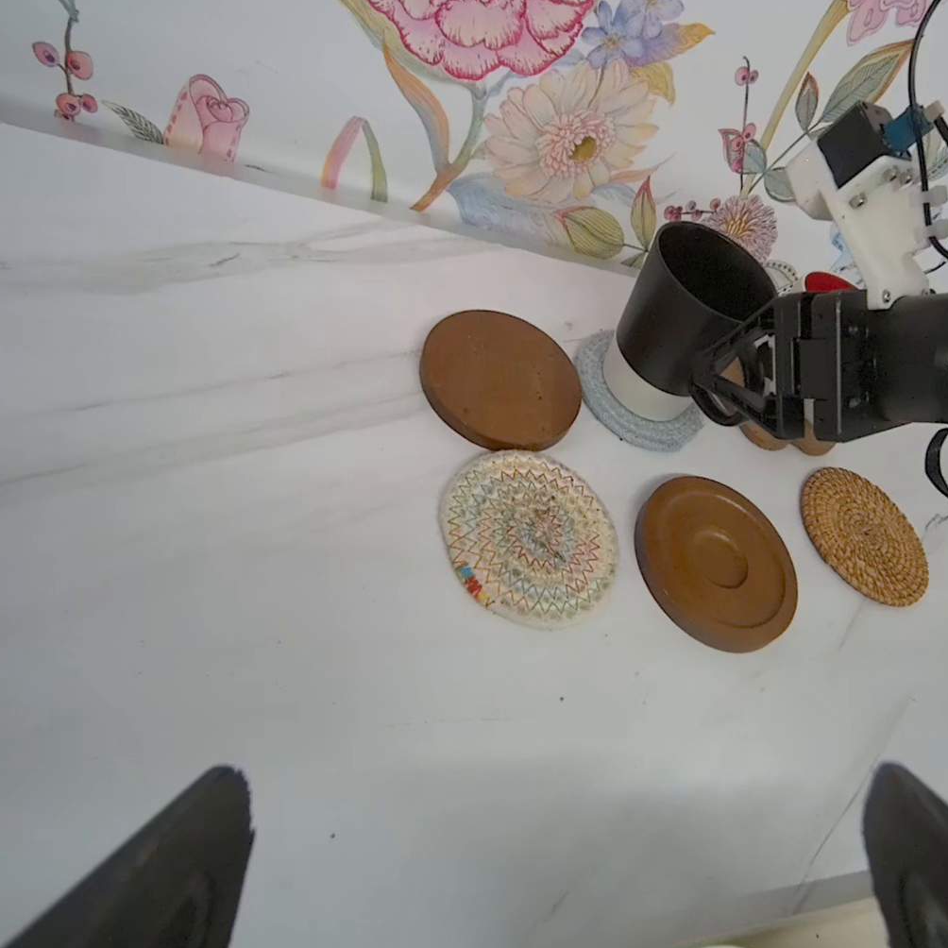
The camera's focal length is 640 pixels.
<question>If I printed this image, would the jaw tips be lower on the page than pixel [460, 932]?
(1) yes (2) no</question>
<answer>2</answer>
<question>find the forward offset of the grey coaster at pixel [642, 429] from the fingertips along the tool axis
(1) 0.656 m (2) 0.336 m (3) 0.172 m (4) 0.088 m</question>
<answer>2</answer>
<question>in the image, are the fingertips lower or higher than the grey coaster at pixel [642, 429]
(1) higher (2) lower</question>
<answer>2</answer>
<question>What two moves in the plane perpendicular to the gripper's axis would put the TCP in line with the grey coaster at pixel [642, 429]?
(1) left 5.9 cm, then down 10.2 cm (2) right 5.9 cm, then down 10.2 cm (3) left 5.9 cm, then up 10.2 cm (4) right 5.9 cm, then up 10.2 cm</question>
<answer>2</answer>
